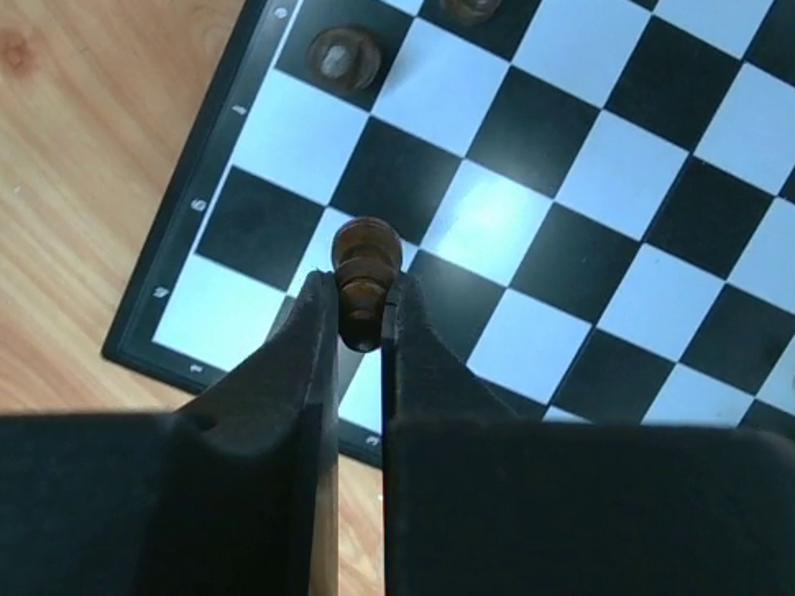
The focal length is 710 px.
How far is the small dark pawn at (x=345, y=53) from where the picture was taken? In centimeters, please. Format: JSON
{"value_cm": 20}
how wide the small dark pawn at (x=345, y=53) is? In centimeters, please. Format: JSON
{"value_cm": 2}
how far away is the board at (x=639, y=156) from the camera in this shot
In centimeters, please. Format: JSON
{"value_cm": 22}
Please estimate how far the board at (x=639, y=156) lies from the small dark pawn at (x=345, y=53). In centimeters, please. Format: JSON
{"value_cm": 10}
